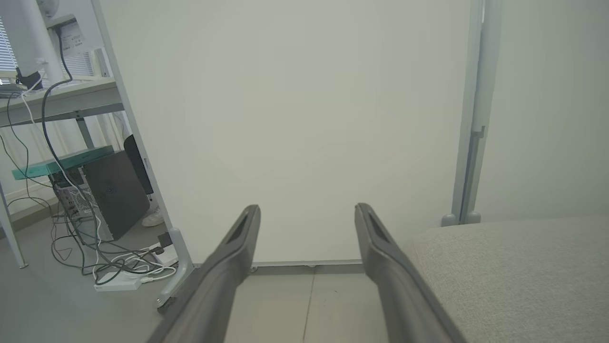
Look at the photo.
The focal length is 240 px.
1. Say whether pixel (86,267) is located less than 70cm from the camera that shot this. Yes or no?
no
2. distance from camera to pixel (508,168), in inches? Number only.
26.3
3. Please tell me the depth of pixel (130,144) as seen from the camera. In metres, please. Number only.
1.320
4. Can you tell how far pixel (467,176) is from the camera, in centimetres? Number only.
69.0
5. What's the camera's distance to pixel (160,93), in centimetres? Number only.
68.7
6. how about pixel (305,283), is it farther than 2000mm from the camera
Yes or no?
no
